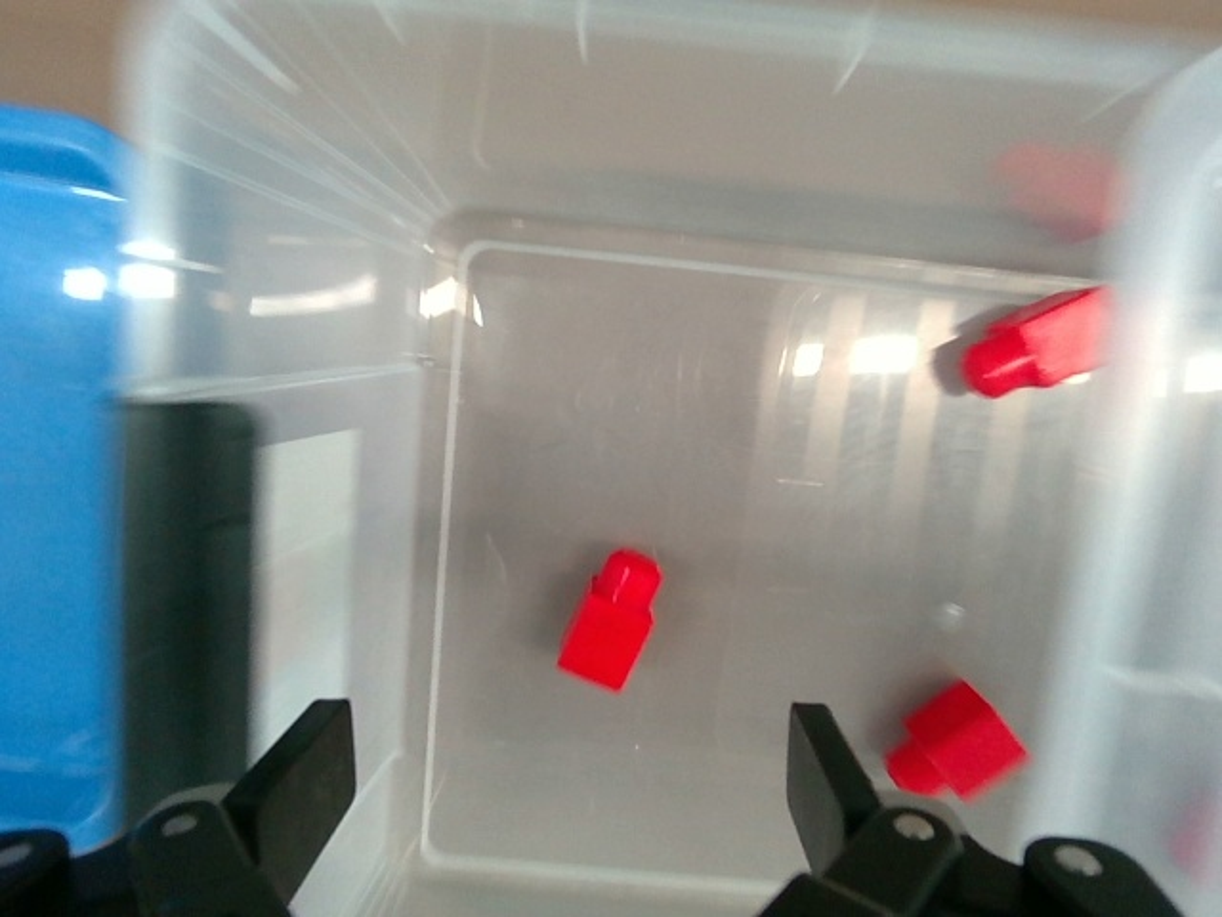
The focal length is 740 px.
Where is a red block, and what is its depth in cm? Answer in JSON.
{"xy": [611, 618], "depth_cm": 31.8}
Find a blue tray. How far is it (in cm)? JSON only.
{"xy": [48, 478], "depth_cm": 35.1}
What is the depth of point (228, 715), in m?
0.19
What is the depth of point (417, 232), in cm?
32.5
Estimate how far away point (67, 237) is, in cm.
33.3
